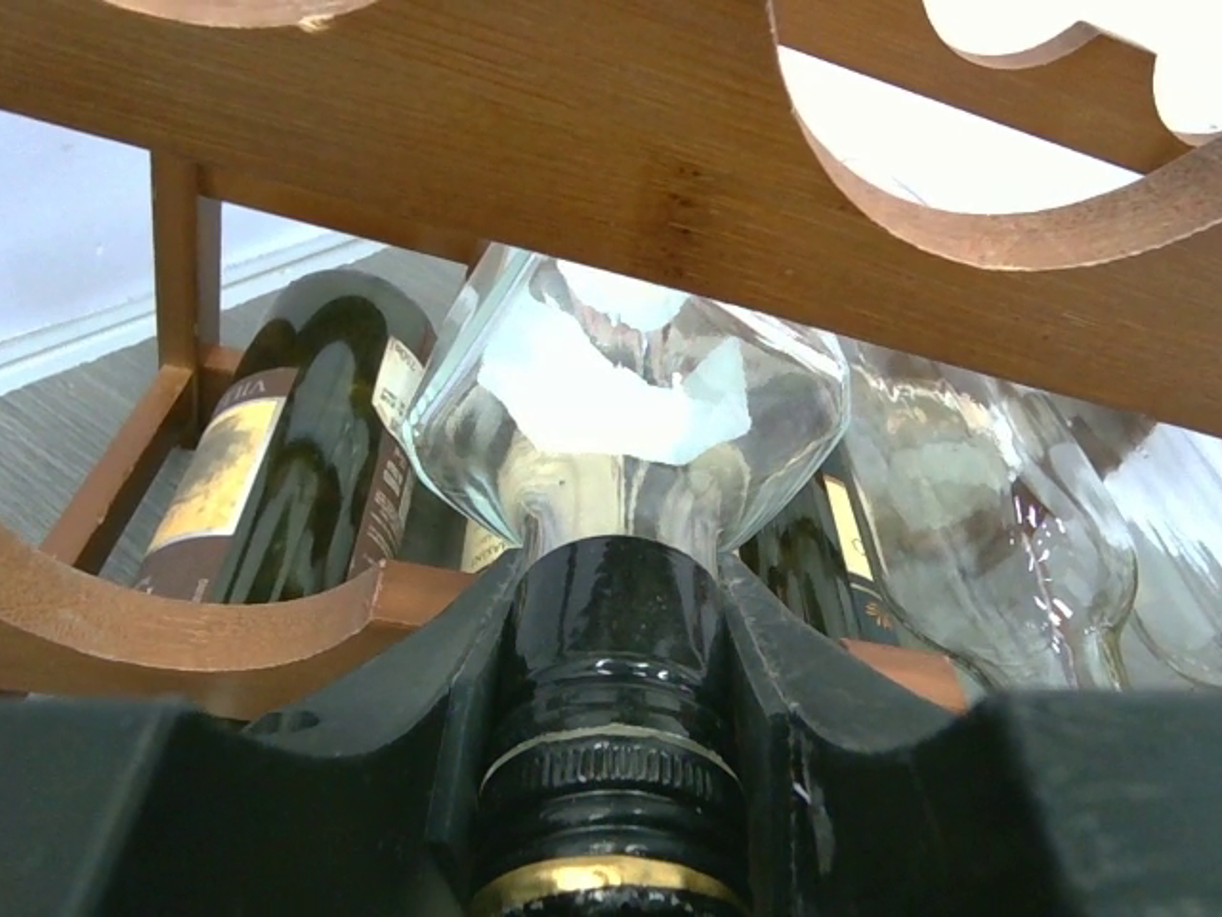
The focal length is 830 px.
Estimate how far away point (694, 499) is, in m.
0.127
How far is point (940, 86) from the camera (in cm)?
28.4
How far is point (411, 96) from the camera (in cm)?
8.7
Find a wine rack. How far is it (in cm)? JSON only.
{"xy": [1200, 300], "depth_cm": 10.8}
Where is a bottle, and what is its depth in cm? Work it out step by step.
Location: (289, 505)
Edges: (214, 412), (409, 504)
Size in pixels = sqrt((409 - 214)^2 + (504 - 412)^2) = 216 px
Physical size ≈ 7.0 cm
Distance from the camera = focal length * physical size / size in pixels = 830 * 7.0 / 216 = 26.9 cm
